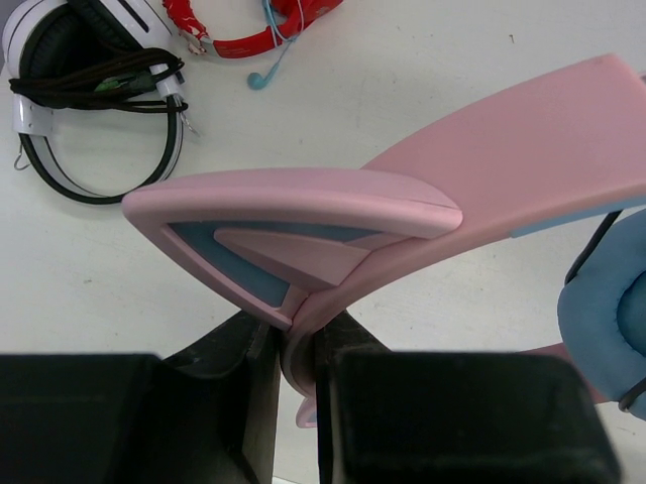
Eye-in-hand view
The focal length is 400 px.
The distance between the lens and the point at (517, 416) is 3.1 centimetres.
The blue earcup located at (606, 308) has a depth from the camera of 14.7 centimetres.
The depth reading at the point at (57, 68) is 33.4 centimetres.
